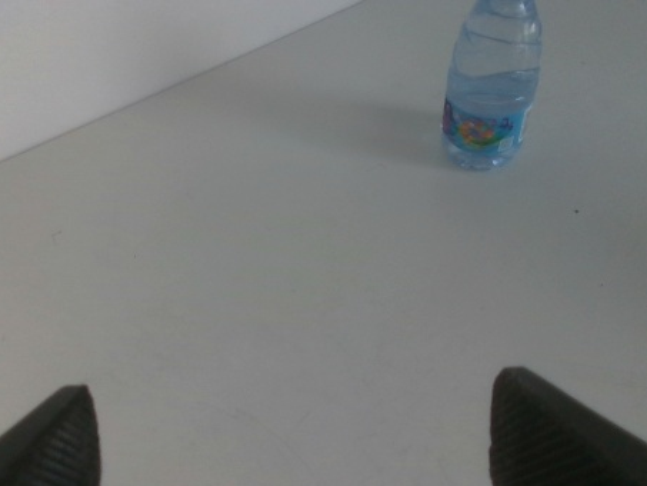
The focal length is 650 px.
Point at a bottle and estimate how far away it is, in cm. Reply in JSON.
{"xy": [494, 72], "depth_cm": 44.5}
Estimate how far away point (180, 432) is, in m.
0.402
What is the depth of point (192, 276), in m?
0.479
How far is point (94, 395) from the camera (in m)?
0.425
